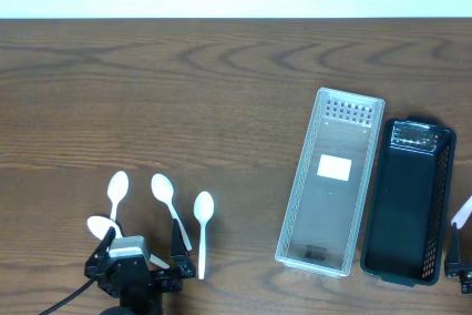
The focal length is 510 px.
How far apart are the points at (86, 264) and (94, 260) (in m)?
0.011
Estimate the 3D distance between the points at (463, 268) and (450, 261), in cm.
2.1
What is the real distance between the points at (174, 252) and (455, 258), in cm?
39.6
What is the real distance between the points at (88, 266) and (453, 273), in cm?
51.4
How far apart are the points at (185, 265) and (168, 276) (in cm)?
3.5
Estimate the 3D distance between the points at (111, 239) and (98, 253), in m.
0.047
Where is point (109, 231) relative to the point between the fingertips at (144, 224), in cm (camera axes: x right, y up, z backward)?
-4.7, -0.9, 1.7
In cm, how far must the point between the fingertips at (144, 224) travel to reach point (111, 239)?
5.2
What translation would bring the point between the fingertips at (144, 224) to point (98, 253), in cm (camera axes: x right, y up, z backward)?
-5.0, -3.8, 5.0
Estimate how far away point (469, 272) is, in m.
0.702
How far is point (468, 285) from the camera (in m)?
0.714
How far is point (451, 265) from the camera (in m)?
0.713
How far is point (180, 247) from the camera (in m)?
0.709
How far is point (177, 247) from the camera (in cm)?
71.0
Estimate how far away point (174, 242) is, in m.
0.718
